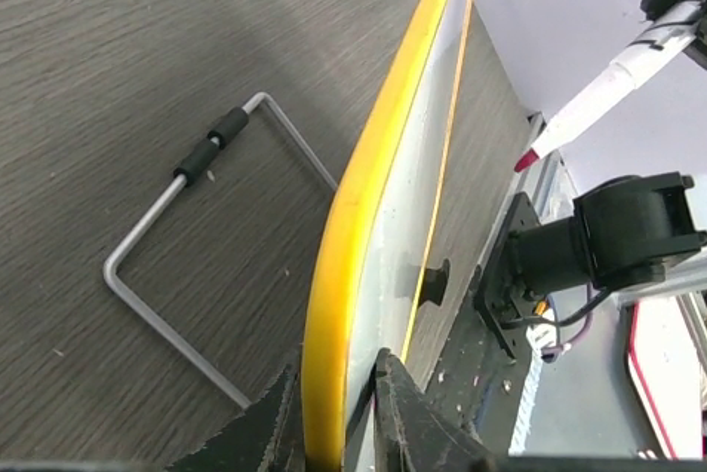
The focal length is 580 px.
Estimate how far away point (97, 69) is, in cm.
24.2
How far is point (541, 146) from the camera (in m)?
0.15
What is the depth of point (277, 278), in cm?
29.5
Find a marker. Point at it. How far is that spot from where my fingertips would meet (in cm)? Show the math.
Where the fingertips would meet: pixel (341, 365), depth ≈ 14.9 cm
Marker: pixel (670, 31), depth ≈ 14.4 cm
Forward = object depth - fingertip depth = 14.4 - 14.9 = -0.5 cm
Right of the fingertips ≈ 8.3 cm
Down from the fingertips ≈ -8.4 cm
Total distance = √(forward² + right² + down²) = √((-0.5)² + 8.3² + (-8.4)²) = 11.8 cm
